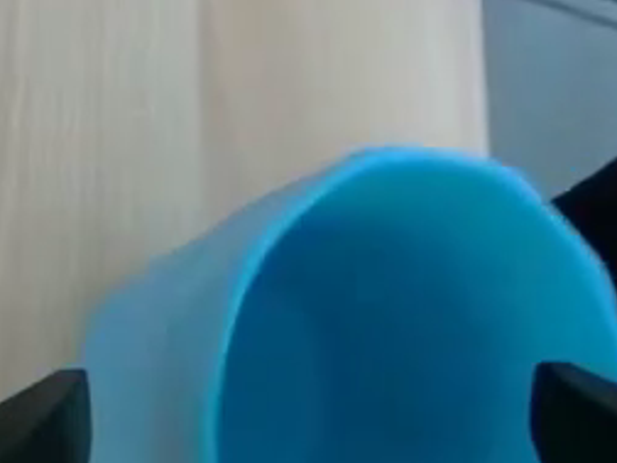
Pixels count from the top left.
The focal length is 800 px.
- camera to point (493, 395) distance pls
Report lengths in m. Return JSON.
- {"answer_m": 0.179}
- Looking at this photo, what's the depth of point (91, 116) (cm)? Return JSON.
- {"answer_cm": 21.6}
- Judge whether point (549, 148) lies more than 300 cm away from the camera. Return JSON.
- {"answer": false}
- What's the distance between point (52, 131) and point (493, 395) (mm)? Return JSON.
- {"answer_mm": 131}
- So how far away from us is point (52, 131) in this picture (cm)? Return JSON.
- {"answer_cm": 21.0}
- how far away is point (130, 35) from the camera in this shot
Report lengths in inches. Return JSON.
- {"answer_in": 8.9}
